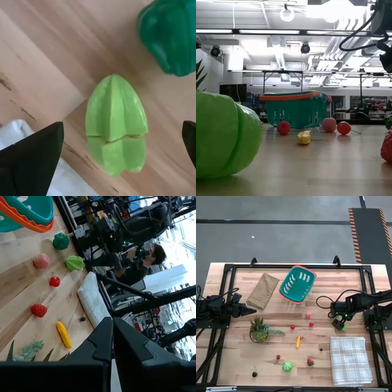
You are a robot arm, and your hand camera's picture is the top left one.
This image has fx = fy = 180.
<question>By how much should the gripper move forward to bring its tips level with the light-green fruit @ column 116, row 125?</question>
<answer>approx. 1.7 centimetres</answer>
